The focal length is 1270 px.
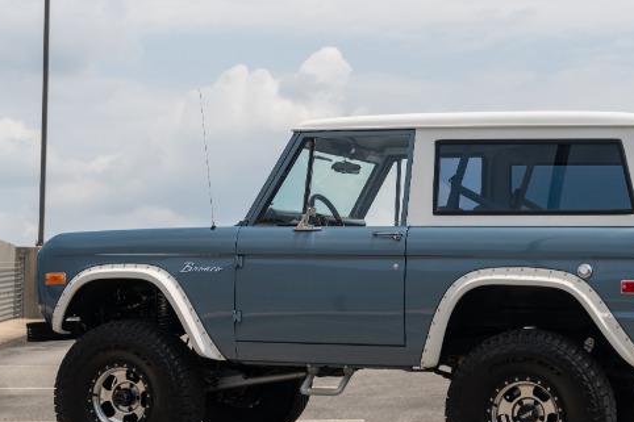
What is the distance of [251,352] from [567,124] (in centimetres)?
252

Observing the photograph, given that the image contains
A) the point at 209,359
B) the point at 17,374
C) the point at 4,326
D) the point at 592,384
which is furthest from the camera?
the point at 4,326

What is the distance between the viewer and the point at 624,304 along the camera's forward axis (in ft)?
24.3

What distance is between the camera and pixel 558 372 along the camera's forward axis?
291 inches

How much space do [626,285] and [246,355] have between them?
2547 mm

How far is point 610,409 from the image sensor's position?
291 inches

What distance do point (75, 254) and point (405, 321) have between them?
2456 millimetres

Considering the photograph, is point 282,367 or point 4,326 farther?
point 4,326

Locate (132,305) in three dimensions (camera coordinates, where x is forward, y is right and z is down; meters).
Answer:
(9.32, -1.34, 0.69)

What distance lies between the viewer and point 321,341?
8154mm

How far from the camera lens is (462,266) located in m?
7.77

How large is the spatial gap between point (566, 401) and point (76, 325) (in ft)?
12.0

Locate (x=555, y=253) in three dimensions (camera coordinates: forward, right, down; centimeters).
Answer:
(756, 143, 25)

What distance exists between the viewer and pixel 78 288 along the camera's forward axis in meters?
8.85

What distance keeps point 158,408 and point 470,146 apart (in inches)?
104

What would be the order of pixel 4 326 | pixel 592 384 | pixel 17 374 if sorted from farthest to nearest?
pixel 4 326, pixel 17 374, pixel 592 384

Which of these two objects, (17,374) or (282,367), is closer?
(282,367)

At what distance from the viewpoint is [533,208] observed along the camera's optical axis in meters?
7.92

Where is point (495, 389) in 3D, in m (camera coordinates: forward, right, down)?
(7.55, 1.06, 1.07)

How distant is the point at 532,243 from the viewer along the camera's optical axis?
300 inches

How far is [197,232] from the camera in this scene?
8563 millimetres

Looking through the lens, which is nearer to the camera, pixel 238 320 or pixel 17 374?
pixel 238 320

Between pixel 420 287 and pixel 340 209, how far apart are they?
0.92 meters
